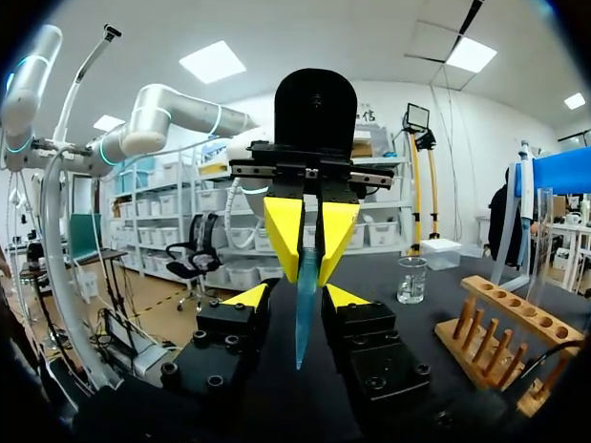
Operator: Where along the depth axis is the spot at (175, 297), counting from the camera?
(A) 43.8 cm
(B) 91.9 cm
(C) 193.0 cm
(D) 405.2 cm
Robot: C
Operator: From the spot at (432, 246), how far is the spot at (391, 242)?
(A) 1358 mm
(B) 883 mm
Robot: A
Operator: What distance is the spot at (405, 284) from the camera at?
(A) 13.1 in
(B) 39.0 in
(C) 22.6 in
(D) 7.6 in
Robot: A
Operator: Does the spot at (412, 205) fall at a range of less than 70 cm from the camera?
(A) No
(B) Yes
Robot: A
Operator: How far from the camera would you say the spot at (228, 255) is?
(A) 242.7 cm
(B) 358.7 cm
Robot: A
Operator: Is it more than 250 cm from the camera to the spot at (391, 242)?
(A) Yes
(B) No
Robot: B
